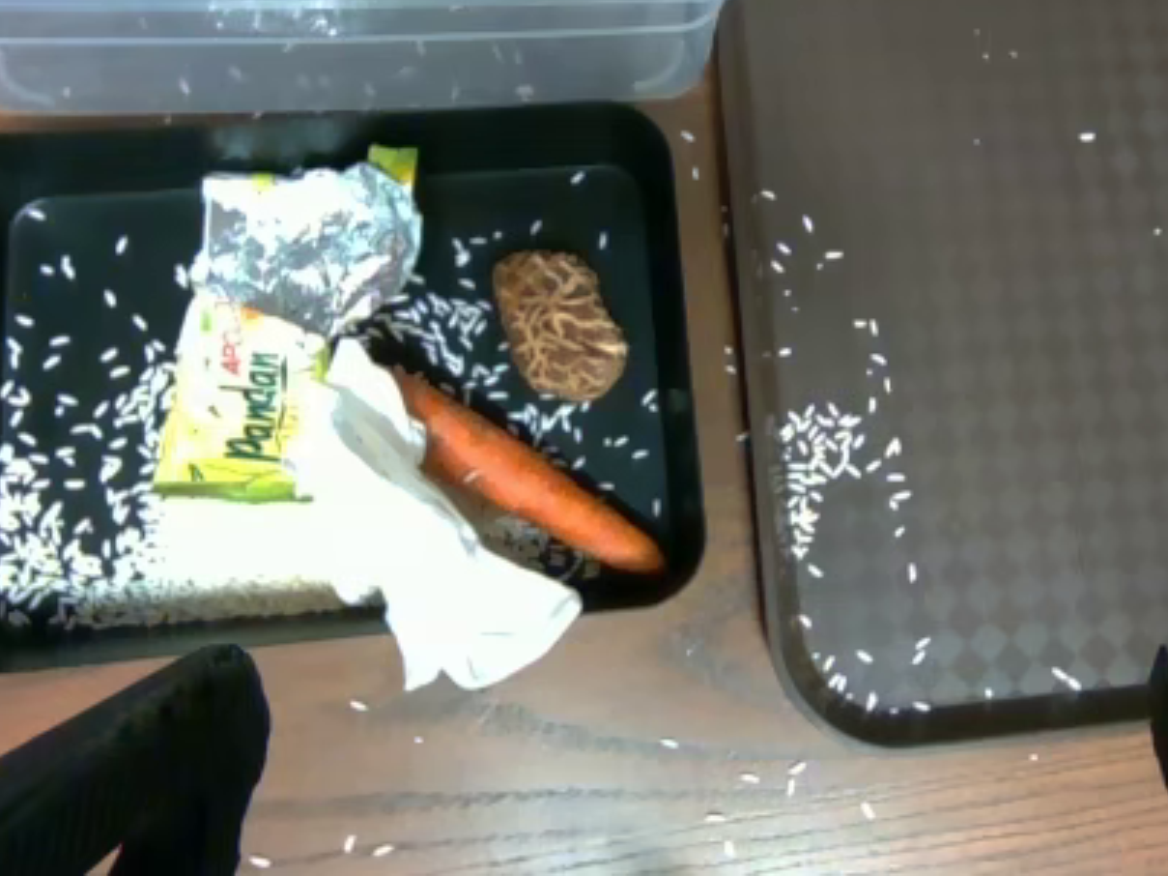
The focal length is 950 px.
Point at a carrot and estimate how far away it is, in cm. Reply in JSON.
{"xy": [482, 459], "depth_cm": 33.8}
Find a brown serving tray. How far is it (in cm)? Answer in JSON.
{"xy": [978, 166], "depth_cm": 40.3}
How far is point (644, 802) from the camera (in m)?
0.347
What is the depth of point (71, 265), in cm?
36.3
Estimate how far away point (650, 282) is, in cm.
38.1
